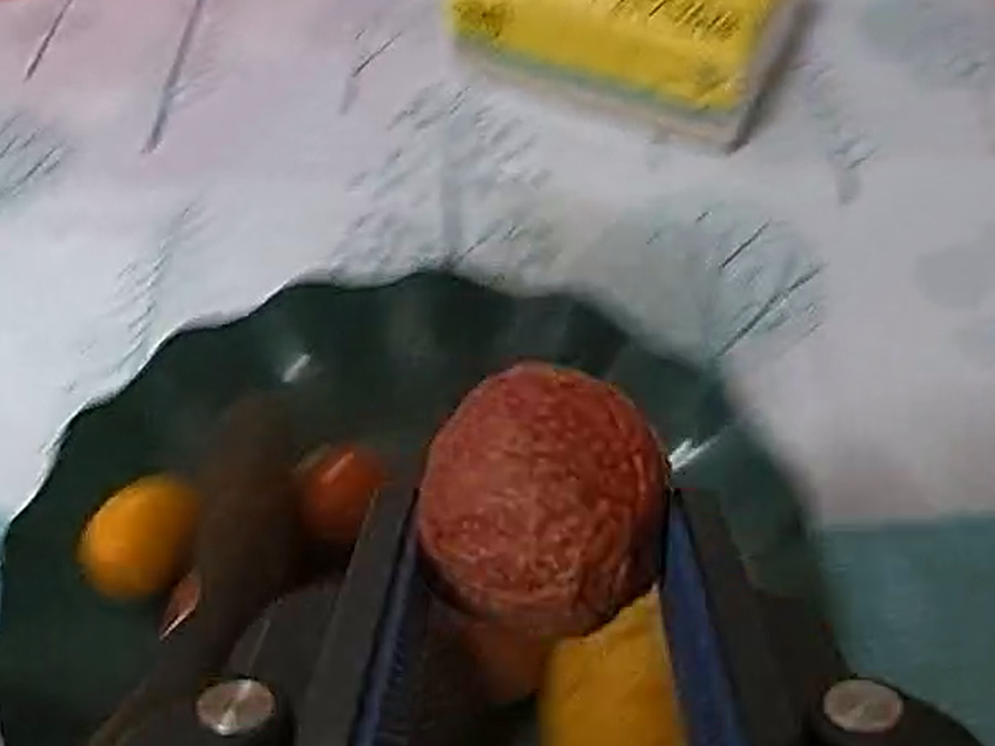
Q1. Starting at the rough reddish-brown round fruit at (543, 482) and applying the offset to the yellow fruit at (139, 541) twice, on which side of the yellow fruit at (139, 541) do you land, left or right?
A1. left

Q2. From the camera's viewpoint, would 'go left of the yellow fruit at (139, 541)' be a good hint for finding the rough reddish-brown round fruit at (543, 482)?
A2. no

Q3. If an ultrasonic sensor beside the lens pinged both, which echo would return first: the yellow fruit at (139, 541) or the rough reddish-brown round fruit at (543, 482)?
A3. the rough reddish-brown round fruit

